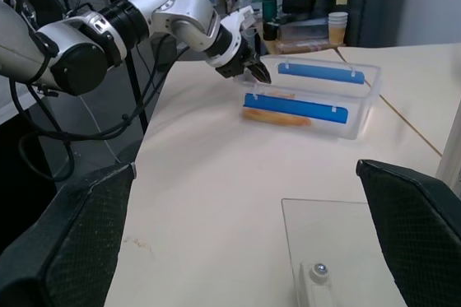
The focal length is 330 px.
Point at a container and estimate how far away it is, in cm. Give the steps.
Location: (323, 96)
Edges: (246, 89), (372, 103)
Size in pixels = √((372 − 246)² + (103 − 89)²) = 127 px
Real size ≈ 16.7 cm
Distance from the camera = focal length × real size / size in pixels = 330 × 16.7 / 127 = 43.4 cm
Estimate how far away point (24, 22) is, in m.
0.312
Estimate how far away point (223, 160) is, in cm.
41.7
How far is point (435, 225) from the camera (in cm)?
6.6
